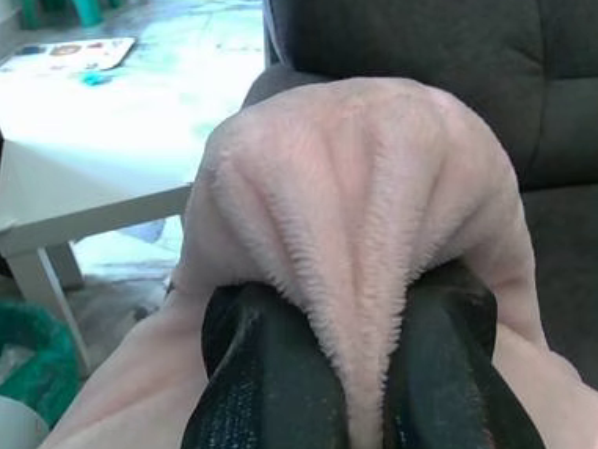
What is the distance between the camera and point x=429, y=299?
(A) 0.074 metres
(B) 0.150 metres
(A)
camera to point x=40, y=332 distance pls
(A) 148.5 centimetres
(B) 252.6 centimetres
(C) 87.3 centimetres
(C)
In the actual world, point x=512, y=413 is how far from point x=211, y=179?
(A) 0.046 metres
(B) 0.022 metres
(A)
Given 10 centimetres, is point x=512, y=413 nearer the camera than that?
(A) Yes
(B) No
(A)
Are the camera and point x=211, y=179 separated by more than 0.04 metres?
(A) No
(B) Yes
(B)
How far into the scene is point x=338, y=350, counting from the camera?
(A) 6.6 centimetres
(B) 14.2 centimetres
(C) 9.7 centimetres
(A)
